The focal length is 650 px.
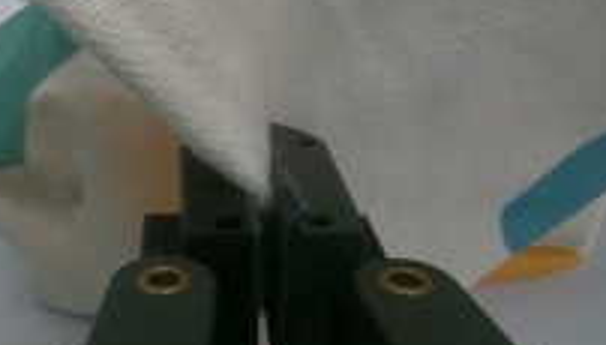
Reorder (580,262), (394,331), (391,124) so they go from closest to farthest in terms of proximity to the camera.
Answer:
(394,331) < (391,124) < (580,262)

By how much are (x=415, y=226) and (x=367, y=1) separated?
0.050 metres

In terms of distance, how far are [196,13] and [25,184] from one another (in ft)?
0.229

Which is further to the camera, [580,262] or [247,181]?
[580,262]

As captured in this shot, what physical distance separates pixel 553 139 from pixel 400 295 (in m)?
0.085

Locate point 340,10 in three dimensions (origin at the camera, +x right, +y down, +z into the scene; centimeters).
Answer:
(0.6, -2.9, 12.1)

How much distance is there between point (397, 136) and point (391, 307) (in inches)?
2.42

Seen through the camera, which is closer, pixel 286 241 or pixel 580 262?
pixel 286 241

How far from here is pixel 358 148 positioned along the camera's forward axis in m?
0.131

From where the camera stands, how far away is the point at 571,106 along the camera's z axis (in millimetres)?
144

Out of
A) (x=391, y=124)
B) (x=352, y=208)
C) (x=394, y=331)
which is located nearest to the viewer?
(x=394, y=331)

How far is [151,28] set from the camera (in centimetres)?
8.7

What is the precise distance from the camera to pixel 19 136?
0.451 feet

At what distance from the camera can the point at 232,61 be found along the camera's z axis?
99 mm

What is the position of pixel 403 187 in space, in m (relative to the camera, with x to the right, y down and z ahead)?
(0.020, 0.003, 0.139)

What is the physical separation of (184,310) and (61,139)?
0.073 m

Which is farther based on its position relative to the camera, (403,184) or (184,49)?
(403,184)

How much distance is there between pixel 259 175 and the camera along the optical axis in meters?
0.100

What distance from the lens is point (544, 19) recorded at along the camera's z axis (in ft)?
0.435

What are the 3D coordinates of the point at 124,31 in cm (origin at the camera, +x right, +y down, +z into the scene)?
(-2.4, -1.9, 8.5)

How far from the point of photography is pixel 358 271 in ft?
0.263

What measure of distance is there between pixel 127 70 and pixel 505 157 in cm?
8.8

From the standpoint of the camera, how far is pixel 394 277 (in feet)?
0.264
